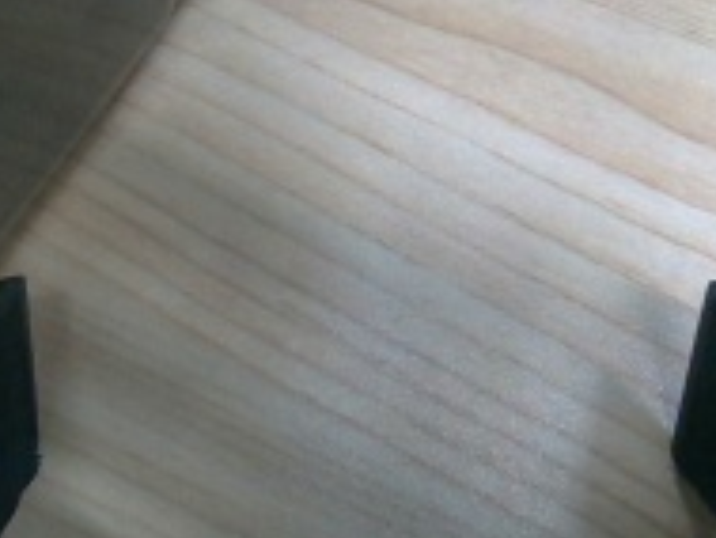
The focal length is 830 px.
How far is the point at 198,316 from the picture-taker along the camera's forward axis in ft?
0.356

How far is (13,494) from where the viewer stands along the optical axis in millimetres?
89

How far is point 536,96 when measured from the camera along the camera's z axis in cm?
13.2

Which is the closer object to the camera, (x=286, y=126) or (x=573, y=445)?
(x=573, y=445)

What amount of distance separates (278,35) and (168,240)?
1.64 inches

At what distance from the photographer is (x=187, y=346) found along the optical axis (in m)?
0.106

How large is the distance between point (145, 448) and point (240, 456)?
0.039 feet

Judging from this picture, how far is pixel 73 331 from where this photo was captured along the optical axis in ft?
0.346

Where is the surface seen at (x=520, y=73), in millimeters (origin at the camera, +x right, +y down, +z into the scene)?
(25, -31, 134)

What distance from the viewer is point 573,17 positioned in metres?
0.141

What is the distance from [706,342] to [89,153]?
0.086 m

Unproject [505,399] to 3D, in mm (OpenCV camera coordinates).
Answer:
(18, 17, 107)

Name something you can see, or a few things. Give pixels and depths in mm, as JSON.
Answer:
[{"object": "light wooden table", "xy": [536, 217], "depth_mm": 121}]

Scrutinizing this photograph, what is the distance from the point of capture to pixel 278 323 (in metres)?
0.109

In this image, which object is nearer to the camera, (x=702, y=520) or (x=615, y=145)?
(x=702, y=520)

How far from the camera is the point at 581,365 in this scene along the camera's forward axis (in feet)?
0.360

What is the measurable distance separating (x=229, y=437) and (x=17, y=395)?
0.091 ft

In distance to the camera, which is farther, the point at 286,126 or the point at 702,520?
the point at 286,126
